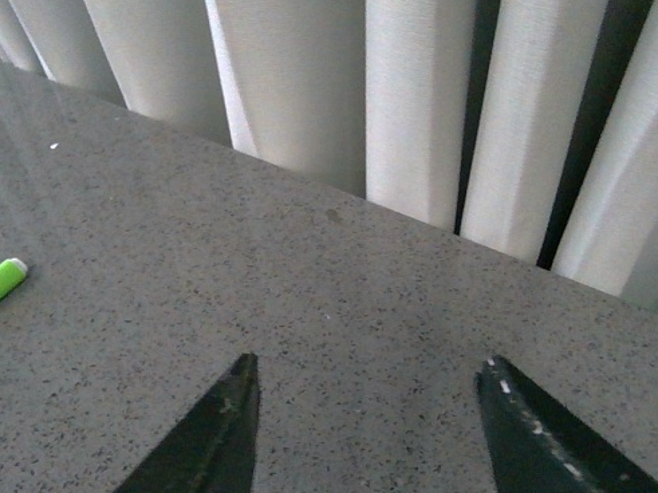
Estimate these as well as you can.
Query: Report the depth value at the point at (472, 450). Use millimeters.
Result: Its depth is about 246 millimeters.
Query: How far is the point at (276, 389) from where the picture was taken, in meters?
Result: Roughly 0.277 meters.
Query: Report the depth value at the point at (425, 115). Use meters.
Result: Depth: 0.290 meters.
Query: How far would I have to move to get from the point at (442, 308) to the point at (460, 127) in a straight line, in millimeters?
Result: It comes to 104 millimeters.
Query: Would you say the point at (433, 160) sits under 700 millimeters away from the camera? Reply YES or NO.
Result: YES
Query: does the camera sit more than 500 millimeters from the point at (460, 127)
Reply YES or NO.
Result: NO
